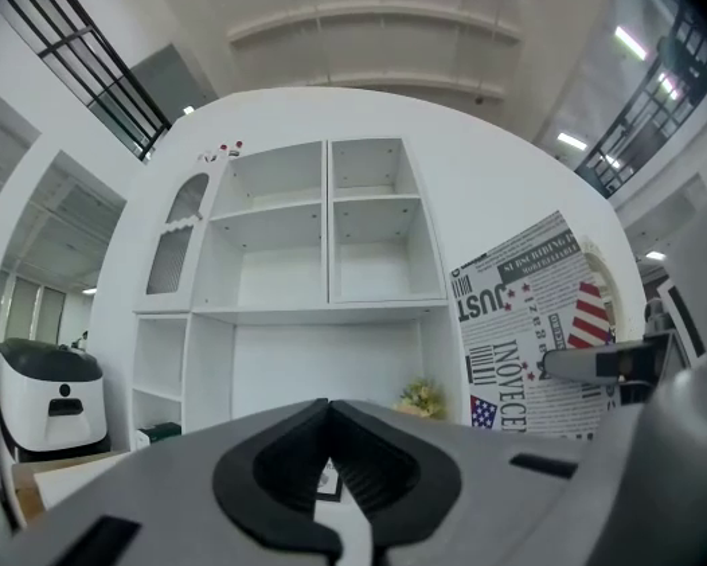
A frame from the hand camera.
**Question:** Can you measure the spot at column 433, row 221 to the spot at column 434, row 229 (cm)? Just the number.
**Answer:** 2.7

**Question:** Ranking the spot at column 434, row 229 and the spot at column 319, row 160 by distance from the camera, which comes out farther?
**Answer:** spot at column 319, row 160

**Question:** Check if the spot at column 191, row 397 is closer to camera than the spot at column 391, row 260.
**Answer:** yes

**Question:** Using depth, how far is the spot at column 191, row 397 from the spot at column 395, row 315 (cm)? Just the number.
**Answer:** 63.7

